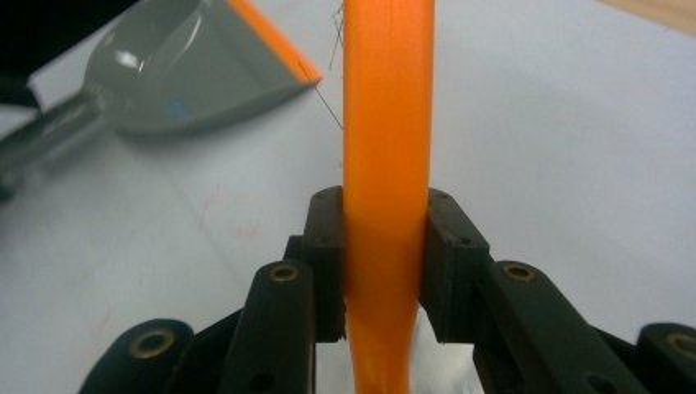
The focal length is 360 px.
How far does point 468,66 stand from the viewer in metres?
0.239

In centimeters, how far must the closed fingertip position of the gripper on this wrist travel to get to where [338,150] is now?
12.9

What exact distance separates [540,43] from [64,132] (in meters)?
0.343

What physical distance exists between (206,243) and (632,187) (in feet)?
0.803

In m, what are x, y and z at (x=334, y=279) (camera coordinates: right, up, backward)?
(-0.003, -0.018, -0.077)

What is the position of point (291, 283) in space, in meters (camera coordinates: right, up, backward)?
(-0.011, -0.017, -0.068)

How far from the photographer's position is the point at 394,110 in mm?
85

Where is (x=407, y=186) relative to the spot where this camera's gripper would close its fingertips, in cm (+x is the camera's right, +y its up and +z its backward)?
(0.6, 0.9, 2.5)

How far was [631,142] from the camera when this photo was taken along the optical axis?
0.193 metres

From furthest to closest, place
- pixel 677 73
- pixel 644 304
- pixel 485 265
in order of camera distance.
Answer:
pixel 677 73 > pixel 644 304 > pixel 485 265

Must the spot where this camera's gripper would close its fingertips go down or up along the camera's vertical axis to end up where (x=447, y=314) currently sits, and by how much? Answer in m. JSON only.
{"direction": "down", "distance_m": 0.019}

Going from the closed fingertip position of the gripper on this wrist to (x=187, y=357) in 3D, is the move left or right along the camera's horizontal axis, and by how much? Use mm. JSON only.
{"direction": "left", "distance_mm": 34}

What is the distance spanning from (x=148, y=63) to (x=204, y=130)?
11.1 cm

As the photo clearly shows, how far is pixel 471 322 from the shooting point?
78mm

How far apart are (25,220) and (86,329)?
0.117 m

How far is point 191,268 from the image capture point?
0.223 metres

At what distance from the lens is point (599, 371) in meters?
0.048

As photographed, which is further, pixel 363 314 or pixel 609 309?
pixel 609 309

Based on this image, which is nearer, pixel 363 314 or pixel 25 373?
pixel 363 314

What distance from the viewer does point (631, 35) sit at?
8.66 inches

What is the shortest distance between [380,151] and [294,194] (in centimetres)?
14.9

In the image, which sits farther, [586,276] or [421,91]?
[586,276]

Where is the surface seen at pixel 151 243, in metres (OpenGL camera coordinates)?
(-0.131, -0.032, -0.237)

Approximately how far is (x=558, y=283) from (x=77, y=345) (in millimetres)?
276

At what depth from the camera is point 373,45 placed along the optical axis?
82 mm

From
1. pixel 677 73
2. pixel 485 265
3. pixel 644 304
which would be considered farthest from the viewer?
pixel 677 73

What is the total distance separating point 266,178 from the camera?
23.9cm
